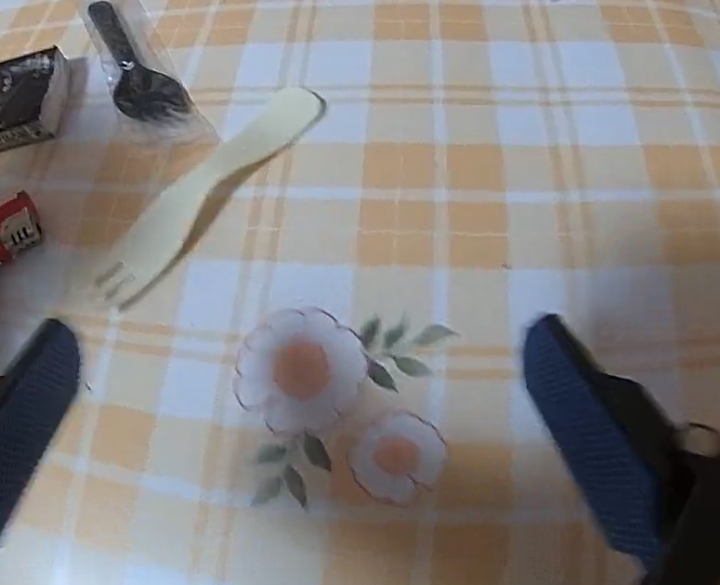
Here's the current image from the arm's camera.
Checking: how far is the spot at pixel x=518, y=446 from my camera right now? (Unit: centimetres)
15.8 centimetres.
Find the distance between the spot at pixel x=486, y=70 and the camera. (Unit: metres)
0.212 metres.
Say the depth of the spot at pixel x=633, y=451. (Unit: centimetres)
7.8 centimetres.
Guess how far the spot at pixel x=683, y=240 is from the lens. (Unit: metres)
0.177 metres.
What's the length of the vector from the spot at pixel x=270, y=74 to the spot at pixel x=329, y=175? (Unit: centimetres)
5.9 centimetres.
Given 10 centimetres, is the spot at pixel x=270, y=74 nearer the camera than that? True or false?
False.
